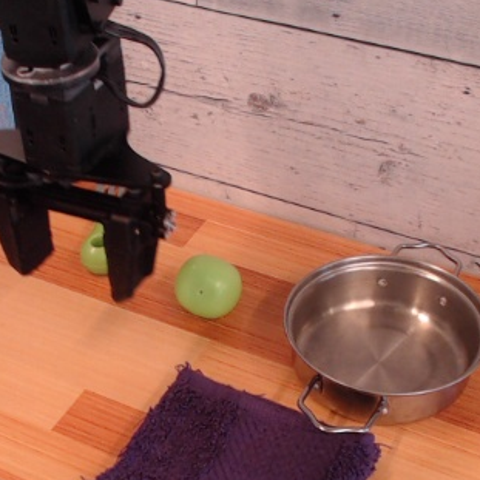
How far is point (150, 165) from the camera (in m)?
0.405
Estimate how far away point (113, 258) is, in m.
0.419
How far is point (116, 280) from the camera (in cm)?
42.8
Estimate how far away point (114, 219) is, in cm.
40.4
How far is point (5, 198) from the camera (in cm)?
42.6
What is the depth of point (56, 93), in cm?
37.6
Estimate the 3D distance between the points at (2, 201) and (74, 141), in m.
0.056
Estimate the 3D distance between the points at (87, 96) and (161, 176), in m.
0.045
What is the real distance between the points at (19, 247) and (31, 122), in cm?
7.3
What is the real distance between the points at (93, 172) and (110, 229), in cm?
2.5
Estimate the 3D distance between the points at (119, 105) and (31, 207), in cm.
7.0
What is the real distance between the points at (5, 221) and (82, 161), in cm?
5.8
